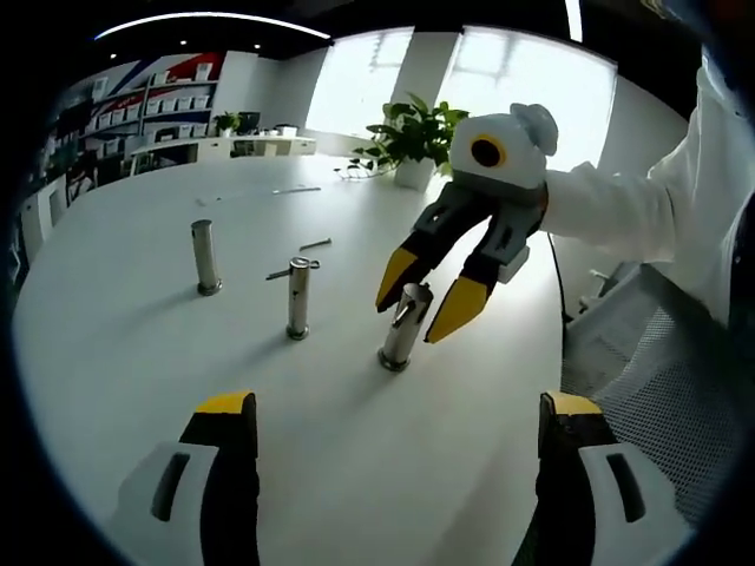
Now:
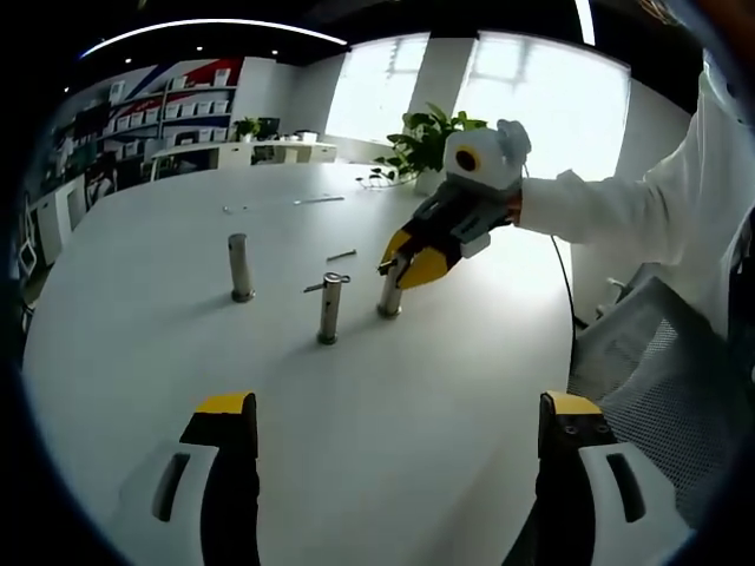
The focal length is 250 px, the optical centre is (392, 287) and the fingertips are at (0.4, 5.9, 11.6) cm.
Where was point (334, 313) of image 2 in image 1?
[303, 303]
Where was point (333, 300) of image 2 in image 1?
[301, 289]
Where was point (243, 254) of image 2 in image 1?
[207, 241]
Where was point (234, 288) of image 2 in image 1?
[199, 280]
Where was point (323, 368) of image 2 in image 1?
[294, 364]
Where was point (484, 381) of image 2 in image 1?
[471, 377]
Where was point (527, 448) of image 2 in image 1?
[527, 449]
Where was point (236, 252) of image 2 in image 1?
[200, 240]
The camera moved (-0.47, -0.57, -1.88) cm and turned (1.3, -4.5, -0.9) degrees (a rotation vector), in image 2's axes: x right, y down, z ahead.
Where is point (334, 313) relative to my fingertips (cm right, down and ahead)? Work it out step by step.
Same point in image 1: (303, 303)
Lens distortion: too large to triangulate
Depth by eye: about 18.9 cm
Right of the camera = (x - centre x) * depth / focal length = (334 - 392) * 18.9 / 250 = -4.4 cm
Down from the camera = (y - centre y) * depth / focal length = (313 - 287) * 18.9 / 250 = 2.0 cm
From the fingertips = (right, down, depth) - fingertips = (-4.4, 2.0, 18.9) - (0.4, 5.9, 11.6) = (-4.8, -3.9, 7.3) cm
Between the fingers? no
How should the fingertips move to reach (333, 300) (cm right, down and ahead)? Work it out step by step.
Same point in image 1: (301, 289)
Lens distortion: too large to triangulate
Depth by eye: about 18.0 cm
Right of the camera: about -4.4 cm
Down from the camera: about 0.9 cm
From the fingertips = (right, down, depth) - fingertips = (-4.4, 0.9, 18.0) - (0.4, 5.9, 11.6) = (-4.8, -5.0, 6.4) cm
Between the fingers? no
